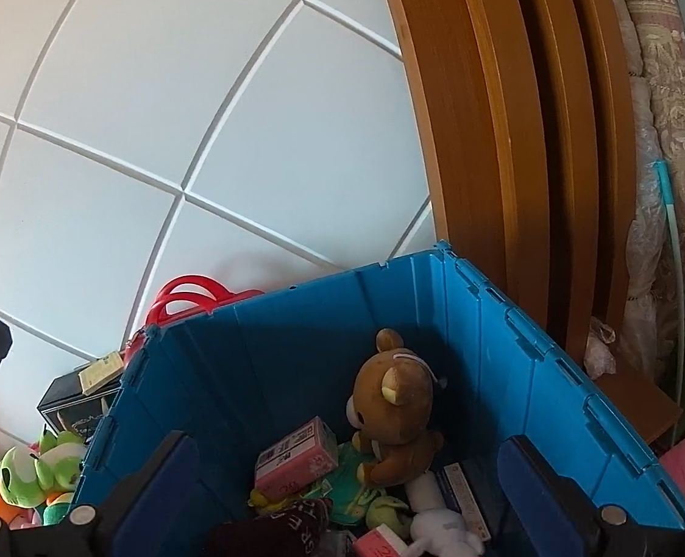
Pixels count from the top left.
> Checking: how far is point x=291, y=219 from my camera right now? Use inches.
Roughly 27.5 in.
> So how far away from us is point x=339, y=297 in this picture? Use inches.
It's 18.9 in away.
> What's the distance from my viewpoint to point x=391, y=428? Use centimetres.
39.2 cm, roughly.
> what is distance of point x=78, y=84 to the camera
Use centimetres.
Approximately 50.6 cm.
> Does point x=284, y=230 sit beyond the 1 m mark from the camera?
No.
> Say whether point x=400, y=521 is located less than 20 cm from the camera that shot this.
No.
